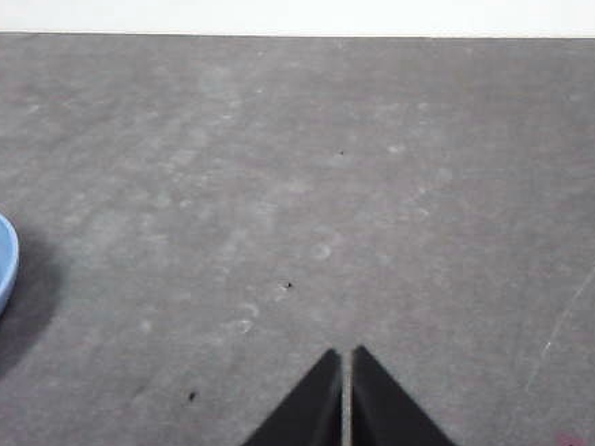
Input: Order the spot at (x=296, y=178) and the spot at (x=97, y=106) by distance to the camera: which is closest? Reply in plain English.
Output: The spot at (x=296, y=178) is closer to the camera.
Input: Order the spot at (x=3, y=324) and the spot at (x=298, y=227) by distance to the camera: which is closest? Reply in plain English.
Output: The spot at (x=3, y=324) is closer to the camera.
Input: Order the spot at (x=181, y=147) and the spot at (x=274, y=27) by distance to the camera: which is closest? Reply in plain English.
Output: The spot at (x=181, y=147) is closer to the camera.
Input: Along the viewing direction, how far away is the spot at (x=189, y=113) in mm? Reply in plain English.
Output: Approximately 543 mm.
